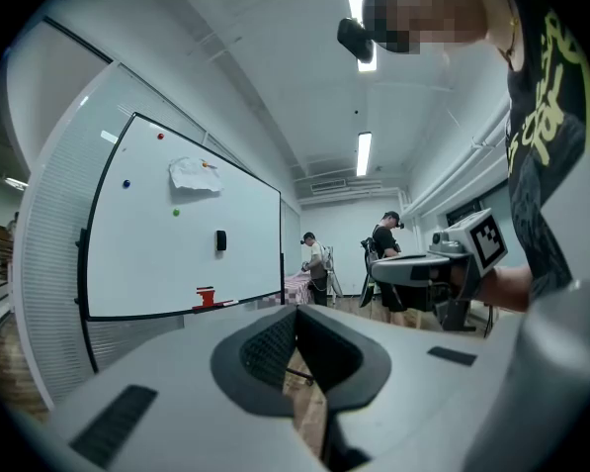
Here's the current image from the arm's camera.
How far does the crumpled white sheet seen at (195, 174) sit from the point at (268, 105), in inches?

104.2 inches

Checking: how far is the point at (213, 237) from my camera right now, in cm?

74.1 centimeters

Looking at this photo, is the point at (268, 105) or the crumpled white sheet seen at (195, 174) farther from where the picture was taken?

the point at (268, 105)

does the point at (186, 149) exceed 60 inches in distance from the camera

no

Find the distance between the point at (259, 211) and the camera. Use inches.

42.9 inches

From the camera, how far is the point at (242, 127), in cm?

213.8 centimeters

